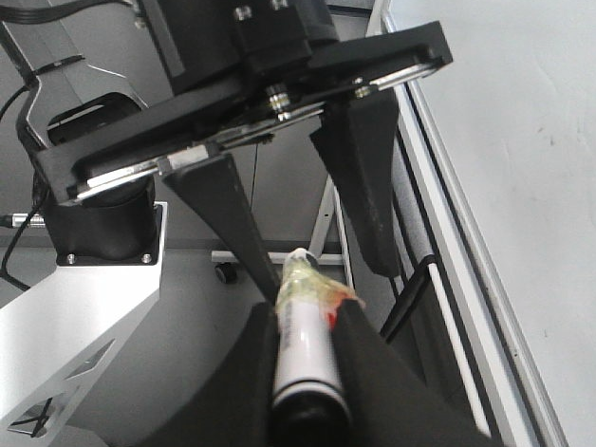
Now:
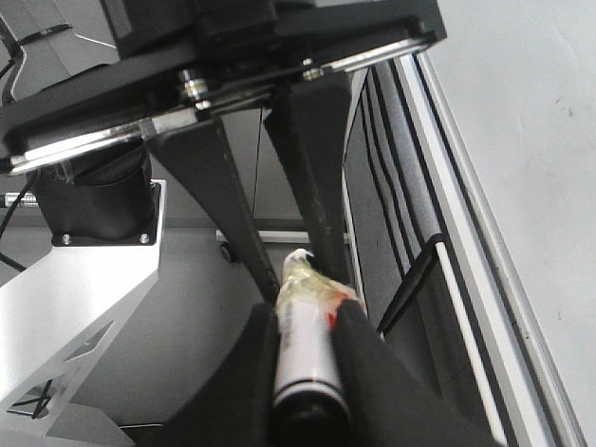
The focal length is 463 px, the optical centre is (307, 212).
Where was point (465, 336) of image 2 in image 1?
[457, 355]
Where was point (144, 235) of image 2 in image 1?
[147, 255]
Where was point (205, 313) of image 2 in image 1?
[201, 334]
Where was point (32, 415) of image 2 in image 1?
[31, 434]
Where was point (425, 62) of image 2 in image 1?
[417, 91]
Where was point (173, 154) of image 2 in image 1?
[189, 186]
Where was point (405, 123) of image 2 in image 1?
[399, 149]
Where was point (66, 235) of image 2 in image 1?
[71, 255]
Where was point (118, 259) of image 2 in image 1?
[120, 278]
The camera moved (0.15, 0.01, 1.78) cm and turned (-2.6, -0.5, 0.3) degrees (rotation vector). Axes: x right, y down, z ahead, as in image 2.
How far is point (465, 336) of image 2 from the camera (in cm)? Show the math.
Same point in image 1: (457, 355)
Lens distortion: small
Corrected for the turn = (457, 355) rotated by (2.6, 0.5, -0.3) degrees = (460, 332)
Shift in x = 460 − 465 = -5 px, too small to triangulate
Estimated depth ≈ 46.4 cm
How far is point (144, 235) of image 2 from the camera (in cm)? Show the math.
Same point in image 1: (147, 255)
Lens distortion: small
Corrected for the turn = (147, 255) rotated by (2.6, 0.5, -0.3) degrees = (152, 235)
Shift in x = 152 − 144 = 8 px, too small to triangulate
Estimated depth ≈ 45.8 cm
